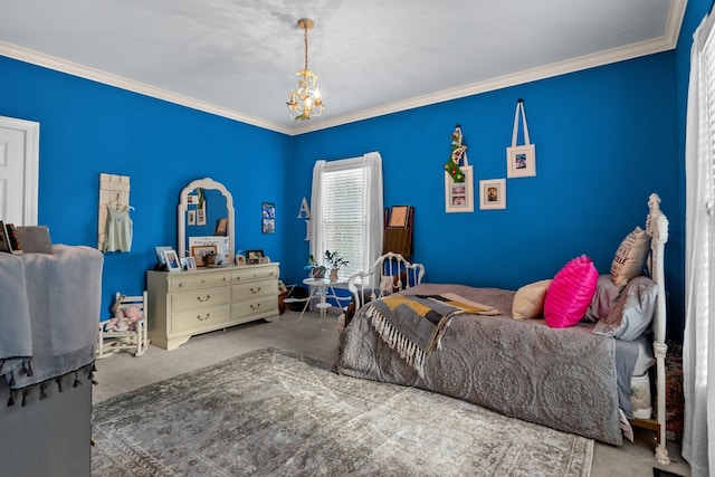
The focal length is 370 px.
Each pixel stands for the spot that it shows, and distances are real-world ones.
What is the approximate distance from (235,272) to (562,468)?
3.65m

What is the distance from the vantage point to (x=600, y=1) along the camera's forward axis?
2.48m

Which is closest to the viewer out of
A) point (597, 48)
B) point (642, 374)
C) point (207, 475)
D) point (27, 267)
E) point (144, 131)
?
point (27, 267)

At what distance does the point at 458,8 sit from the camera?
255cm

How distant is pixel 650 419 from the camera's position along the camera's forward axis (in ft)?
6.79

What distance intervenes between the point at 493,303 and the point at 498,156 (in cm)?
158

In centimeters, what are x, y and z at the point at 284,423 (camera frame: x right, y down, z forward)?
(-45, 114, 227)

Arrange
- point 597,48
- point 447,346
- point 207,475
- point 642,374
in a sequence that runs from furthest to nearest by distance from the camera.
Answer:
point 597,48
point 447,346
point 642,374
point 207,475

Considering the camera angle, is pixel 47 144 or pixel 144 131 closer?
pixel 47 144

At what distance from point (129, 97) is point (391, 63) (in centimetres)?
271

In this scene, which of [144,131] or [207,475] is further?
[144,131]

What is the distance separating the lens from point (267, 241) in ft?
17.5

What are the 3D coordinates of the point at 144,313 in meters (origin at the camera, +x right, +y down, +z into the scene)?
(-2.14, 0.75, 3.73)

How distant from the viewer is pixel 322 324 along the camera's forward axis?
14.6 feet

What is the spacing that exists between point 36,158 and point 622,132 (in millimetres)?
5056

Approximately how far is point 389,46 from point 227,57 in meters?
1.42

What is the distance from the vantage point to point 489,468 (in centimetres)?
187

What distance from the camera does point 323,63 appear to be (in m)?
3.34

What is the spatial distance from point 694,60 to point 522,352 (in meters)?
1.86

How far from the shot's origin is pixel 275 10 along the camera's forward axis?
8.39 feet

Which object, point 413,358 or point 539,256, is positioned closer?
point 413,358

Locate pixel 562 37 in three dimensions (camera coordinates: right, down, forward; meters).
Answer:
(1.63, -1.60, 2.94)

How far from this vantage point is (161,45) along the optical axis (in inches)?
120
